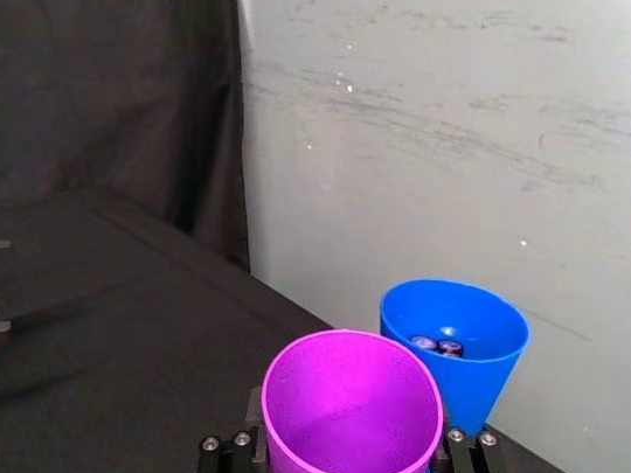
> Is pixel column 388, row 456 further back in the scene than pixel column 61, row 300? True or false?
false
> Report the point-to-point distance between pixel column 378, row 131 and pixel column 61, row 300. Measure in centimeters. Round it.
49 centimetres
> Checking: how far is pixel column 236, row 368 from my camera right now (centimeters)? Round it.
41 centimetres
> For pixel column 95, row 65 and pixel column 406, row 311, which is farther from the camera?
pixel column 95, row 65
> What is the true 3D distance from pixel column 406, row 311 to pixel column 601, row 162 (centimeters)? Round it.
39 centimetres
